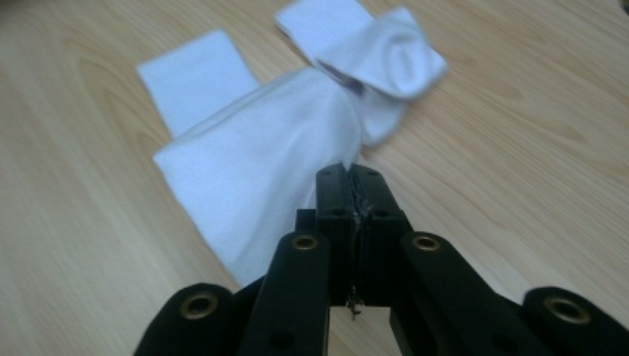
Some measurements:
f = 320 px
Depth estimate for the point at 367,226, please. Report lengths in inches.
3.1 inches
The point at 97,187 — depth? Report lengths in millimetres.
202 millimetres
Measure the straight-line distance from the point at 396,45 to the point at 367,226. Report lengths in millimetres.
165 millimetres
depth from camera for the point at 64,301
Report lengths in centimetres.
17.4 centimetres
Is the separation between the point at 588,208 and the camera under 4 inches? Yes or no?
No
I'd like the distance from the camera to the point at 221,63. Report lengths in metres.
0.240 metres
